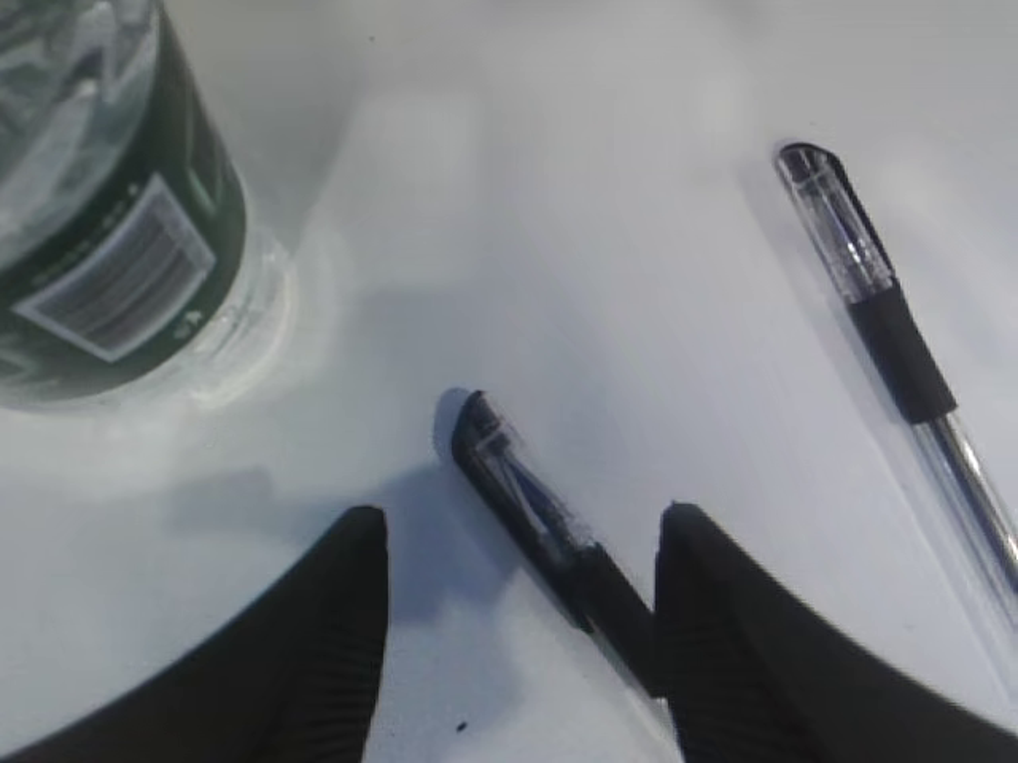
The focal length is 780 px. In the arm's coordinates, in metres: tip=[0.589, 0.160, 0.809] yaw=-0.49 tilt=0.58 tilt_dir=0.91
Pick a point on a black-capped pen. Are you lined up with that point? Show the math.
Black-capped pen: pixel (533, 501)
Spot straight below the gripper: (499, 550)
Offset right in the image ~ 0.006 m
Offset up in the image ~ 0.010 m
Image right, in the arm's axes = (cos(yaw), sin(yaw)) = (cos(-0.49), sin(-0.49)) = (0.882, -0.471)
Image up, in the arm's axes = (-sin(yaw), cos(yaw)) = (0.471, 0.882)
Move = offset right * image right + offset up * image up = 0.006 * (0.882, -0.471) + 0.010 * (0.471, 0.882) = (0.010, 0.006) m
Target = tip + move = (0.589, 0.160) + (0.010, 0.006) = (0.599, 0.166) m
Distance to move = sqrt(0.010**2 + 0.006**2) = 0.012 m
Lined up (within 0.02 m)? 0.012 < 0.02, so yes
